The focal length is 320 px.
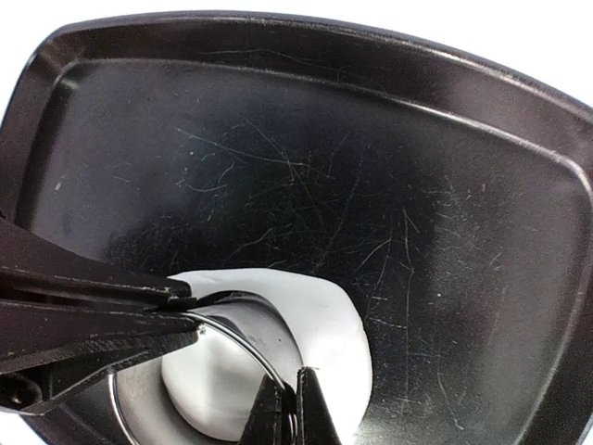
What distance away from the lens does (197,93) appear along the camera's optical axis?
0.425 ft

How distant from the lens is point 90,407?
13.4 centimetres

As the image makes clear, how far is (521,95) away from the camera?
0.097 meters

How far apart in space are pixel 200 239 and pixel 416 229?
0.270 feet

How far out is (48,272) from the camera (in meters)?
0.069

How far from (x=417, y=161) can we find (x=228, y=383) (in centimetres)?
11.2

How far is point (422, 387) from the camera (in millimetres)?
101

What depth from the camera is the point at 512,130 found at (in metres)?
0.101

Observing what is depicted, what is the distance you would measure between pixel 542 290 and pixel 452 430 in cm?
6.6

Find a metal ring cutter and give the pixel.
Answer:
(264, 320)

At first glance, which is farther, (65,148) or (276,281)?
(65,148)

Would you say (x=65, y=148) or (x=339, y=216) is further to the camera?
(x=65, y=148)

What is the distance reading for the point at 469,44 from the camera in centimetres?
10.4

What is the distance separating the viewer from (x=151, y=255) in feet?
0.421

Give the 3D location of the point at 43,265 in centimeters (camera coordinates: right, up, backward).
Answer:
(-6.8, -1.2, -6.9)

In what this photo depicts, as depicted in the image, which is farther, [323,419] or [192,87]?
[192,87]

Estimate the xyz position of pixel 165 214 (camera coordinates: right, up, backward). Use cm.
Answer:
(-5.3, 0.4, -12.8)

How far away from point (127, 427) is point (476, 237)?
0.163 metres
